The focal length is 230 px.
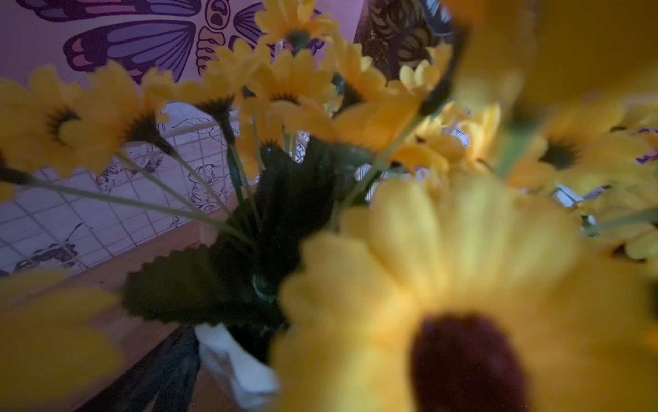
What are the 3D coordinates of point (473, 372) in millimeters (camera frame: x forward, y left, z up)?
(54, -36, -37)

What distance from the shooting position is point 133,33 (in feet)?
0.76

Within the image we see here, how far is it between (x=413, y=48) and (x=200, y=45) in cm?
24.4

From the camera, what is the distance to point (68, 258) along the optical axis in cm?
14.7

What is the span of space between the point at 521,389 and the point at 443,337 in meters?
0.02

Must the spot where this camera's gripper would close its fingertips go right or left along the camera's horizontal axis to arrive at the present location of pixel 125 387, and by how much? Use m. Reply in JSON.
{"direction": "left", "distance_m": 0.048}

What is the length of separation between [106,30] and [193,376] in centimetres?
29.4

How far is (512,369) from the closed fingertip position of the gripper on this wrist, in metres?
0.06

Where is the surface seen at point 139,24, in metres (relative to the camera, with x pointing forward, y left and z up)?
(0.231, 0.179, 0.167)

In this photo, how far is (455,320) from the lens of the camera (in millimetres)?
58

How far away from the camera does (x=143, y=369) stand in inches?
2.48

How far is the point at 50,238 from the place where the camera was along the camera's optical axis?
0.15 meters

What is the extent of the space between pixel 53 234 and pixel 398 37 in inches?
11.66

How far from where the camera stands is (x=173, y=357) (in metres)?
0.07

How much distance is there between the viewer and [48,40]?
19.7 centimetres

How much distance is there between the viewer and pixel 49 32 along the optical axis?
195mm

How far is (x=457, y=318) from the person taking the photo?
58 millimetres

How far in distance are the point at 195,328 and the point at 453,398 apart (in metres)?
0.07

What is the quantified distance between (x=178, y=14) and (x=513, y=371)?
35.7 centimetres

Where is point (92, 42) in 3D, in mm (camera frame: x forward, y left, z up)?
(215, 212, 140)
